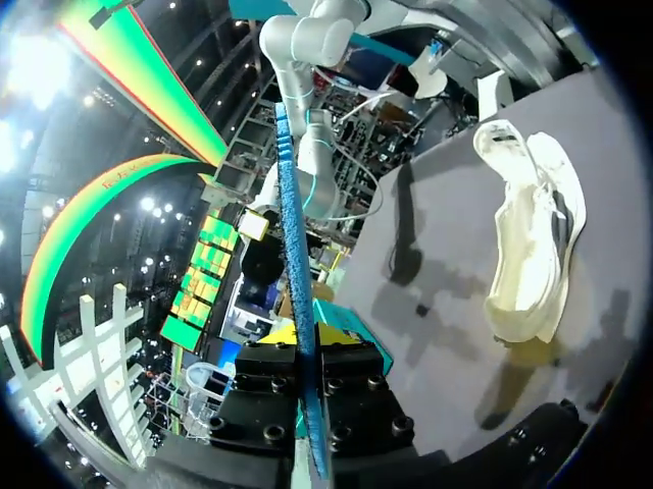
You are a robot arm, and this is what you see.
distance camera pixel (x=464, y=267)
about 32.9 cm
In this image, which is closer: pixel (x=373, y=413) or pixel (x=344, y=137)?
pixel (x=373, y=413)
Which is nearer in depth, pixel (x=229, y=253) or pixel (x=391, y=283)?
pixel (x=391, y=283)
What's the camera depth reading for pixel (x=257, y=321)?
about 653.1 cm
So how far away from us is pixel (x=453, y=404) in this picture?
about 20.9 cm
